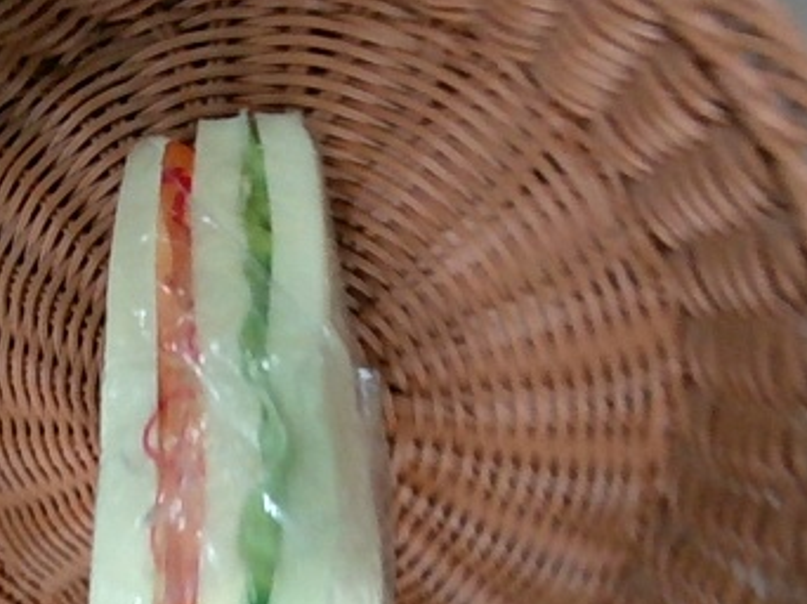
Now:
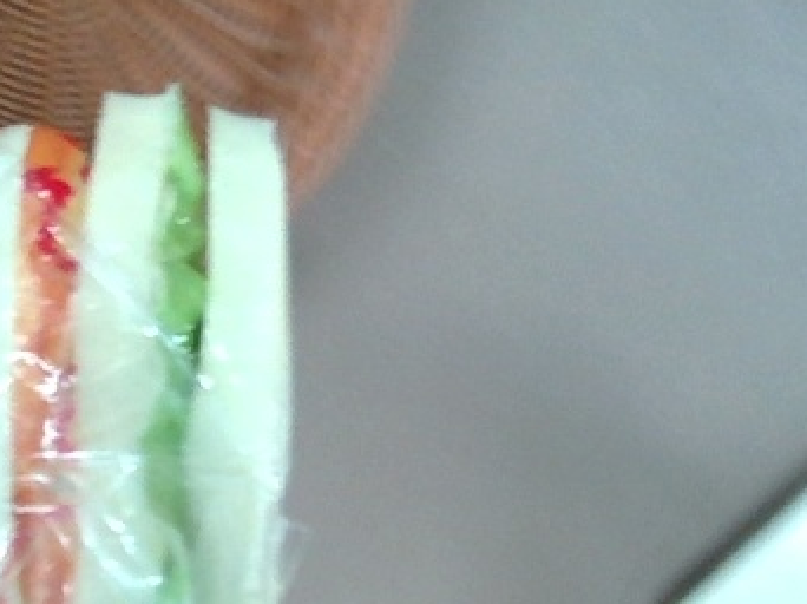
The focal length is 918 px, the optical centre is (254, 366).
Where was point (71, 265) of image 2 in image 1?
moved
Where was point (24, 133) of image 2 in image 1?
moved
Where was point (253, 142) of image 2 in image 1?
moved
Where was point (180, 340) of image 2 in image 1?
moved
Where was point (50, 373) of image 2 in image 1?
moved
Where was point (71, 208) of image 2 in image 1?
moved
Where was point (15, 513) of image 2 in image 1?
moved
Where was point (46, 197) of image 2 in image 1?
moved
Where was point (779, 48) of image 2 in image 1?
out of view
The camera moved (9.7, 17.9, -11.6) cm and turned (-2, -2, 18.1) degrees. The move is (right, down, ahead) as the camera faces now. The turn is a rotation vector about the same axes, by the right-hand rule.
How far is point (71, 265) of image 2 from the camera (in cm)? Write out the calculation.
Same point in image 1: it moved, so can't triangulate
Depth ≈ 11.3 cm
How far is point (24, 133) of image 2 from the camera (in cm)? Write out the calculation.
Same point in image 1: it moved, so can't triangulate
Depth ≈ 12.4 cm
